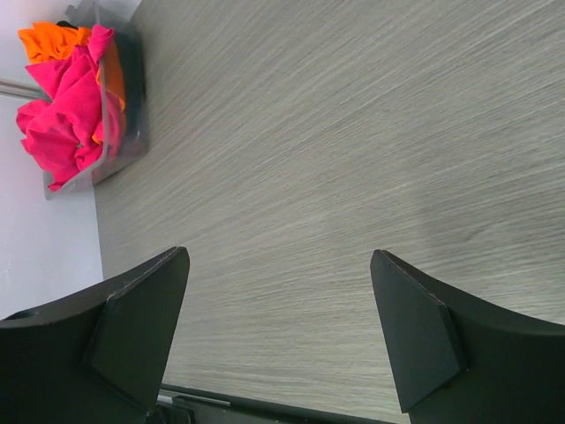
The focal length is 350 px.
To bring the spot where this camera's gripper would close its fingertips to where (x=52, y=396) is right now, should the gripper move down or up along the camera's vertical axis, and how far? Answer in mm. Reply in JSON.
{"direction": "down", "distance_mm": 18}

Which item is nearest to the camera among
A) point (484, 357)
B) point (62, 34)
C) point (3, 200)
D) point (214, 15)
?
point (484, 357)

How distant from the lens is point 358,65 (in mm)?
319

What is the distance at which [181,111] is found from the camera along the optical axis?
1.782 feet

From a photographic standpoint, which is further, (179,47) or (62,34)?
(62,34)

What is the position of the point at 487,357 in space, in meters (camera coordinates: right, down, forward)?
(0.038, 0.027, 0.064)

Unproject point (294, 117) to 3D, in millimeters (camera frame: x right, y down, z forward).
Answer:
(11, -103, 376)

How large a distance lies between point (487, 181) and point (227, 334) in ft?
1.21

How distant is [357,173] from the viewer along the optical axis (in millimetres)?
323

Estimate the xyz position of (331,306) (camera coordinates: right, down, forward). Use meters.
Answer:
(0.048, 0.096, 0.348)

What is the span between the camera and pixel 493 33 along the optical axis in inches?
9.56

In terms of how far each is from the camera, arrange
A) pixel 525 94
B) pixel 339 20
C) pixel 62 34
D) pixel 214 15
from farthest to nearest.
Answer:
pixel 62 34
pixel 214 15
pixel 339 20
pixel 525 94

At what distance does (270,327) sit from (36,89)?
2.856 ft

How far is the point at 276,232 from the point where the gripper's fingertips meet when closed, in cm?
25.0

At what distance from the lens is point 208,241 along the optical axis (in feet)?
1.63

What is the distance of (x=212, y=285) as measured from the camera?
1.616 feet

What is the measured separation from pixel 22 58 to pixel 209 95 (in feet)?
1.91

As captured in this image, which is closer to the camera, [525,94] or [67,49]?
[525,94]

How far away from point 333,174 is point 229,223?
7.04 inches

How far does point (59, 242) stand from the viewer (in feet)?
2.68

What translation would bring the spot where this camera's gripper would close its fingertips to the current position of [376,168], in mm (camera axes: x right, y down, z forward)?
(86, -57, 160)

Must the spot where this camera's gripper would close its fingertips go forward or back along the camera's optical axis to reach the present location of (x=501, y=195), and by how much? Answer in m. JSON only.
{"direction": "forward", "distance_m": 0.092}

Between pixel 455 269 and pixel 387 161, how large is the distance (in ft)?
0.34

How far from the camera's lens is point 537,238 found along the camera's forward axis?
0.23m

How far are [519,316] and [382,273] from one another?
0.06 meters

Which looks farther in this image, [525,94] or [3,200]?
[3,200]

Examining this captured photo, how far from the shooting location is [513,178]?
0.24 m
